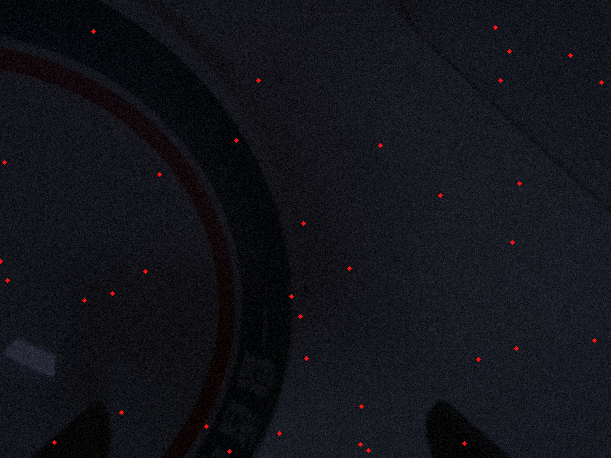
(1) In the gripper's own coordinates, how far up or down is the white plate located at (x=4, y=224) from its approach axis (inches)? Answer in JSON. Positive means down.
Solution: {"down_in": -1.8}
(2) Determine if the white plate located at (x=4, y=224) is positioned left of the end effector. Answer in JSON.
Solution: {"result": true}
